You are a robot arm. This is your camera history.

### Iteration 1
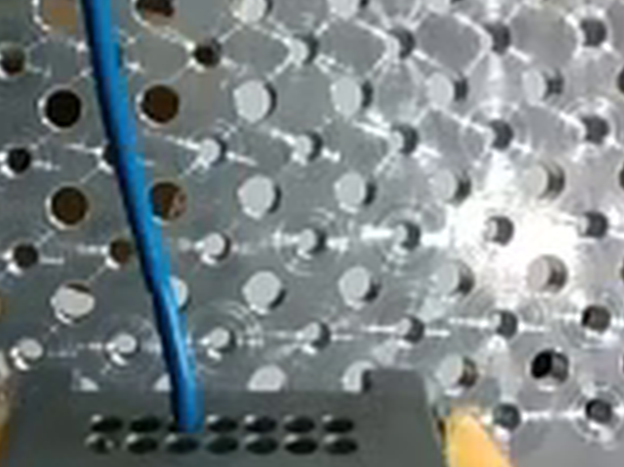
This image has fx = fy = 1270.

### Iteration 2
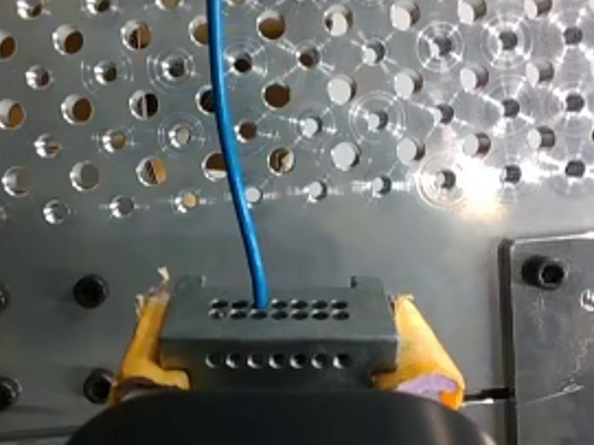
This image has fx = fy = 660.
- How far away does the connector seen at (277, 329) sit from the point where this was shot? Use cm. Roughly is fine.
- 11 cm
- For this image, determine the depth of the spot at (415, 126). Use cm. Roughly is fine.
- 20 cm
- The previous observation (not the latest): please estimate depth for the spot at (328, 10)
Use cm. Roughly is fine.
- 27 cm
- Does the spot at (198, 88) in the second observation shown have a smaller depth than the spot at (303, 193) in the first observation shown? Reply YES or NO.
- YES
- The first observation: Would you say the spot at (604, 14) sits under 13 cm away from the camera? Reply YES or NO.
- NO
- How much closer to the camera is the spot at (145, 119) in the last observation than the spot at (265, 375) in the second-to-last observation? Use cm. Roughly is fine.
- 7 cm
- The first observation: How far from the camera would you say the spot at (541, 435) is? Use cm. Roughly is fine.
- 28 cm
